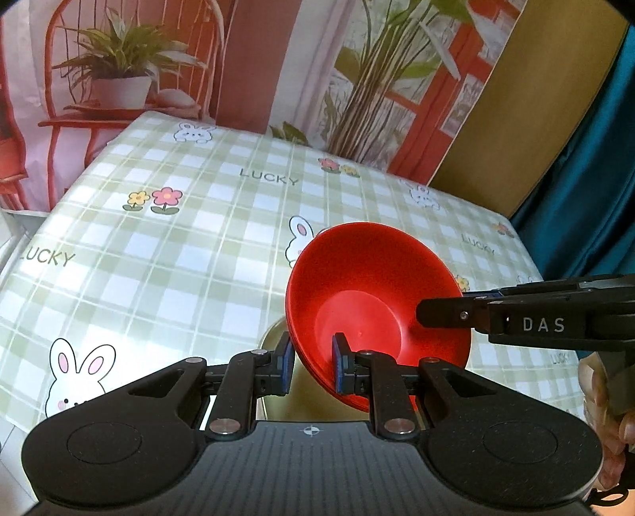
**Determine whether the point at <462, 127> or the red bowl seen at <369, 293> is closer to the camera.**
That would be the red bowl seen at <369, 293>.

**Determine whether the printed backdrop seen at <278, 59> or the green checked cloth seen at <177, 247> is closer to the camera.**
That would be the green checked cloth.

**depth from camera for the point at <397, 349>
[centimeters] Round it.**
Maybe 17 centimeters.

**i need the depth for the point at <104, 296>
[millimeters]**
The depth is 228 millimeters.

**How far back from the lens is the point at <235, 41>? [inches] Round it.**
About 16 inches from the camera.

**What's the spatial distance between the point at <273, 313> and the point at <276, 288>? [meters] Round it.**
roughly 0.03 meters

